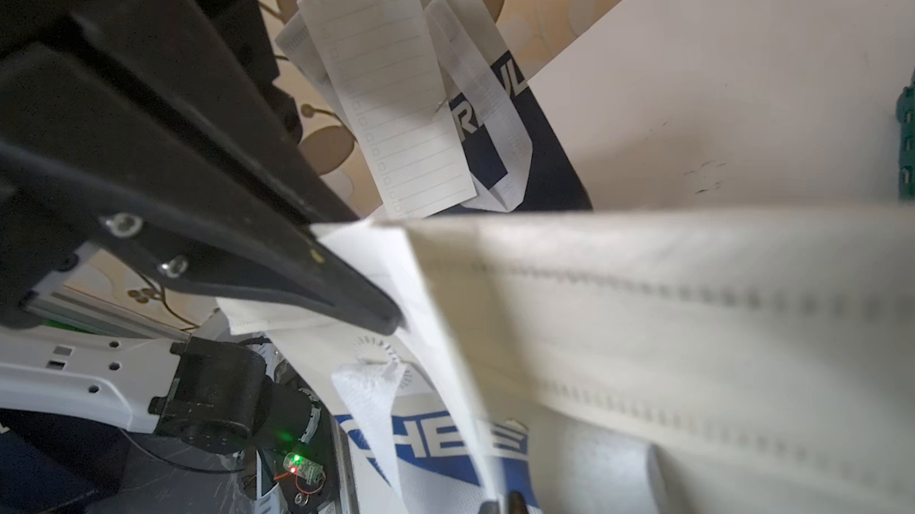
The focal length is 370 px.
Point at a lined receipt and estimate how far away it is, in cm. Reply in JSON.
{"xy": [364, 18], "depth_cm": 22.0}
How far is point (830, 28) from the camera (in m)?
0.351
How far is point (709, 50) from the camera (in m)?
0.405
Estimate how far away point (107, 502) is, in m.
0.562
